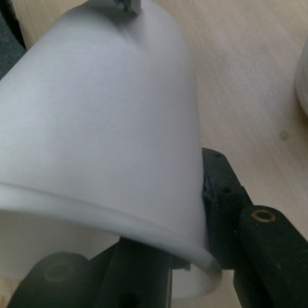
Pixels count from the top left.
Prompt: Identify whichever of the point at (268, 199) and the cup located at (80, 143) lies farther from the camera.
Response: point at (268, 199)

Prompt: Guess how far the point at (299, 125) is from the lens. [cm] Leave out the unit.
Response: 17.2

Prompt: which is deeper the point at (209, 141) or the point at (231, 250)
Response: point at (209, 141)

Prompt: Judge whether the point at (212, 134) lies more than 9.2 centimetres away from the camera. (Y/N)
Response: Y

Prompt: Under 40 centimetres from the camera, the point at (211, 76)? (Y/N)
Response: Y

